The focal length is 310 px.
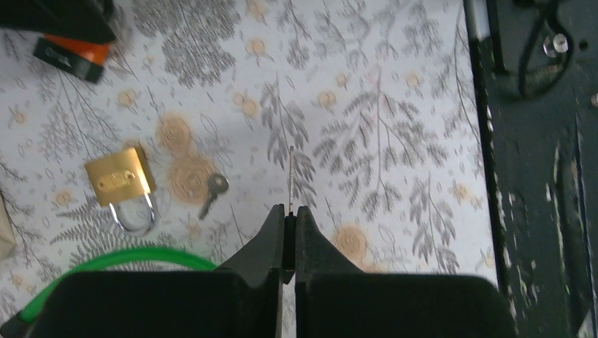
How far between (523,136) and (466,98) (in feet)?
0.170

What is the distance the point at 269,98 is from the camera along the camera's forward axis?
9.94 inches

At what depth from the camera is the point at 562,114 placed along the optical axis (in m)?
0.236

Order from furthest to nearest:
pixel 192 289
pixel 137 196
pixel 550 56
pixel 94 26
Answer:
pixel 137 196
pixel 550 56
pixel 94 26
pixel 192 289

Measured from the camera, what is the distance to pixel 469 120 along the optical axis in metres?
0.245

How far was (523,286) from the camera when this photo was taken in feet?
0.847

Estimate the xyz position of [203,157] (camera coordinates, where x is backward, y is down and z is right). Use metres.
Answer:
(-0.262, -0.010, -0.080)

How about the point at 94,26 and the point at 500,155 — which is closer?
the point at 94,26

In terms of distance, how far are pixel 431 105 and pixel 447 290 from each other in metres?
0.238

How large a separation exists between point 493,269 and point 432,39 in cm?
19.3

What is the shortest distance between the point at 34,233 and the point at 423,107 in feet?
1.171

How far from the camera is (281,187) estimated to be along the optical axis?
26.1 cm

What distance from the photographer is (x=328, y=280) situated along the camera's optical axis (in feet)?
0.114

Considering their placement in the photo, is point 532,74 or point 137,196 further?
point 137,196

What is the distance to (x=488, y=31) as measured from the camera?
0.771 feet

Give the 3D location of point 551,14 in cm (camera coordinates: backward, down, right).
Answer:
(-22.3, -11.0, 18.0)

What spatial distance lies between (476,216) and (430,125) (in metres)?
0.084

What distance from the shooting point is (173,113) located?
0.259 metres

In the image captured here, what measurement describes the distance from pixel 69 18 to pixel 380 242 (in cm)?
27.1

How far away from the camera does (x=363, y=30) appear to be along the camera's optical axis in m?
0.241

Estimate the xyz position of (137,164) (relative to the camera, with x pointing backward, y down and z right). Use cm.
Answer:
(-25.2, -0.4, -13.1)

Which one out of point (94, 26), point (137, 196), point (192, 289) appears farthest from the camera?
point (137, 196)

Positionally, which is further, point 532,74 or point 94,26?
point 532,74
